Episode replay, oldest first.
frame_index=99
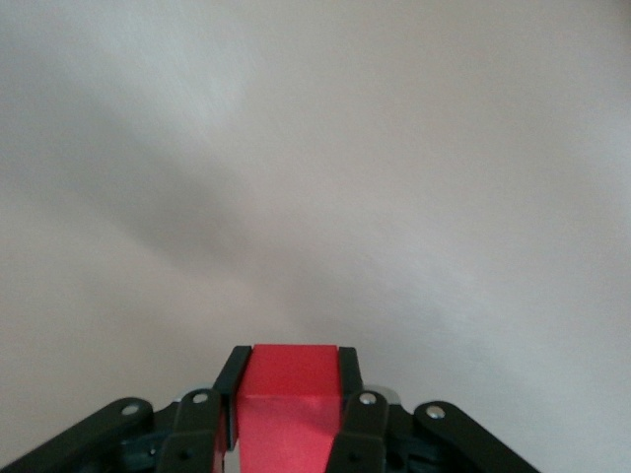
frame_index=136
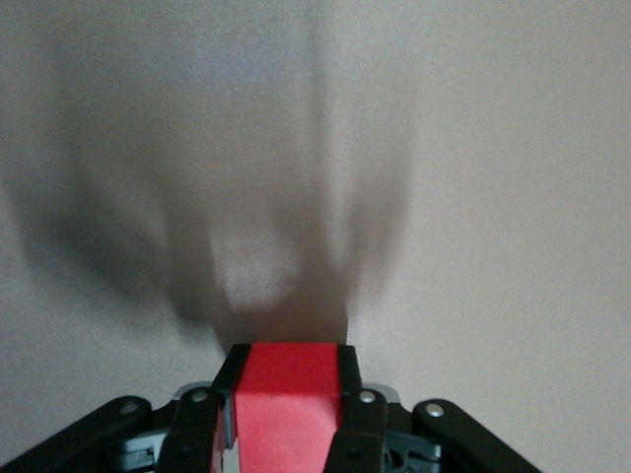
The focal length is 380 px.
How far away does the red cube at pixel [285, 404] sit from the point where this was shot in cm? approximately 12.5 centimetres
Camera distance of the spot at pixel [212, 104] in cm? approximately 12.1 centimetres
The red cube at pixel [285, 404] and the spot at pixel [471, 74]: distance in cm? approximately 12.7 centimetres
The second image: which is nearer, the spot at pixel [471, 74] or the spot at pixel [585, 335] the spot at pixel [471, 74]
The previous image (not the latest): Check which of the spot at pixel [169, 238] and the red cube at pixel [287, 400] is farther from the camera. the spot at pixel [169, 238]
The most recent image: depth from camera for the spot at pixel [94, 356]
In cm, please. approximately 14.8 centimetres
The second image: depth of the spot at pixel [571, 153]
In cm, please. approximately 14.7 centimetres
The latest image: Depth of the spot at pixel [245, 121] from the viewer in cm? approximately 12.4 centimetres
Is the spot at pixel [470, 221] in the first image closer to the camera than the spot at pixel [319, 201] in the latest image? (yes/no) no
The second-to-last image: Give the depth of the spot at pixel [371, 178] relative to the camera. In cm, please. approximately 26.6 centimetres
